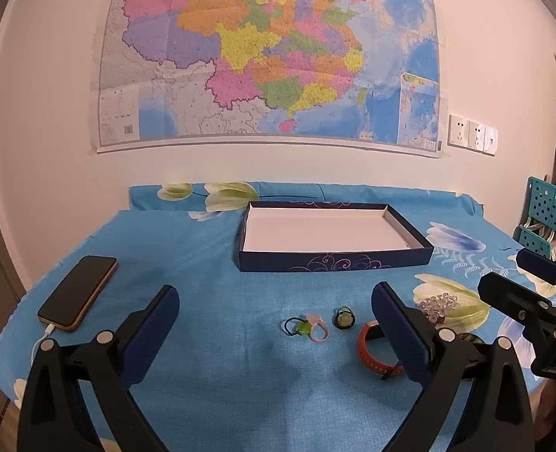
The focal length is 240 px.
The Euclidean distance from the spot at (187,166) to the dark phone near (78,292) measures 14.9 inches.
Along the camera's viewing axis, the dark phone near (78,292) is 8.7 inches out.
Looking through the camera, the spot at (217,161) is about 20.5 inches away.
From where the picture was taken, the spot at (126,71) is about 16.0 inches away.
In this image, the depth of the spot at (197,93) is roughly 17.8 inches.
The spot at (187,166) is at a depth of 20.5 inches.
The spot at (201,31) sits 15.2 inches from the camera.
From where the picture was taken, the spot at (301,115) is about 19.2 inches away.
